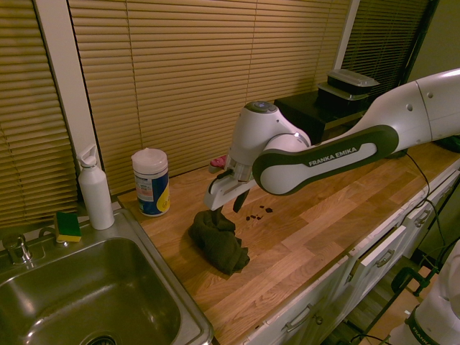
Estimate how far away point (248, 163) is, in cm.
64.7
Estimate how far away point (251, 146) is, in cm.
61.9
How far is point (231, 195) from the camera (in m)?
0.71
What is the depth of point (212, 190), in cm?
65.4
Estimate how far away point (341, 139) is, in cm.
49.3
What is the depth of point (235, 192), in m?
0.72
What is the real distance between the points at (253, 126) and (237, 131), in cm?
4.3
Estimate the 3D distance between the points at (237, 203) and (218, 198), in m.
0.17
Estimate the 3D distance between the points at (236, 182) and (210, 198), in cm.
7.6
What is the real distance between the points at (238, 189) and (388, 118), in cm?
37.0
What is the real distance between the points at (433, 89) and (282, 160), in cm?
26.2
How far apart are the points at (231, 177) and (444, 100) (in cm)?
42.4
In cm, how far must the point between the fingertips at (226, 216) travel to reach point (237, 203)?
4.9
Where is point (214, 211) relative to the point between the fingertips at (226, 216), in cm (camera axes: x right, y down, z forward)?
-2.9, -2.3, -6.7
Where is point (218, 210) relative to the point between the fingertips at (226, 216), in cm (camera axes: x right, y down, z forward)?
-1.7, -3.0, -8.8
